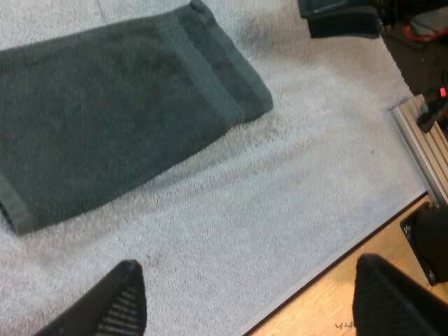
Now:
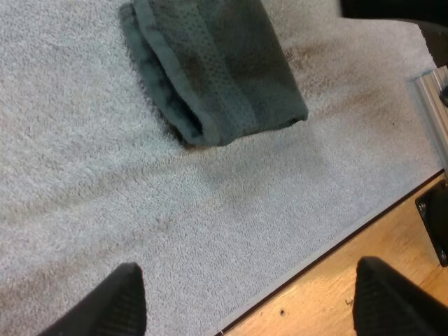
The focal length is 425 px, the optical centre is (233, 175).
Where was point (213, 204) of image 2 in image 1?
[201, 238]
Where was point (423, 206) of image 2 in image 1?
[408, 228]
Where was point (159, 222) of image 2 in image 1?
[149, 259]
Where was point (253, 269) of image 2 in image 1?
[243, 298]
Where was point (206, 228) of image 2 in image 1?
[195, 261]
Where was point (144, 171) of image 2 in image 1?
[134, 211]
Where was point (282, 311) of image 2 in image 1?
out of view
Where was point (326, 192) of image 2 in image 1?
[310, 221]
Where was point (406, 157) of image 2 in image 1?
[388, 183]
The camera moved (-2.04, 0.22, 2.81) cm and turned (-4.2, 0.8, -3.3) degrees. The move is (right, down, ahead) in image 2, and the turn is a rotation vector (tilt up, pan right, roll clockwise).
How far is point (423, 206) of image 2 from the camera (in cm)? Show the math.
Match in image 1: (408, 228)
Lens distortion: small
Without the rotation = (408, 228) rotated by (4.2, -0.8, 3.3) degrees = (397, 206)
Disparity in x = 397 − 423 = -26 px
Pixels from centre = 397 − 233 = 164 px
Depth = (focal length × move right − pixels from centre × move ahead) ÷ disparity = (425 × (-2.04) − 164 × 2.81) ÷ (-26) = (-867 − 460.84) ÷ (-26) = -1327.84 ÷ (-26) = 51.1 cm
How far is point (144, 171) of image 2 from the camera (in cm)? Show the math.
Match in image 1: (134, 211)
Lens distortion: small
Without the rotation = (134, 211) rotated by (4.2, -0.8, 3.3) degrees = (127, 174)
Disparity in x = 127 − 144 = -17 px
Pixels from centre = 127 − 233 = -106 px
Depth = (focal length × move right − pixels from centre × move ahead) ÷ disparity = (425 × (-2.04) − (-106) × 2.81) ÷ (-17) = (-867 − (-297.86)) ÷ (-17) = -569.14 ÷ (-17) = 33.5 cm
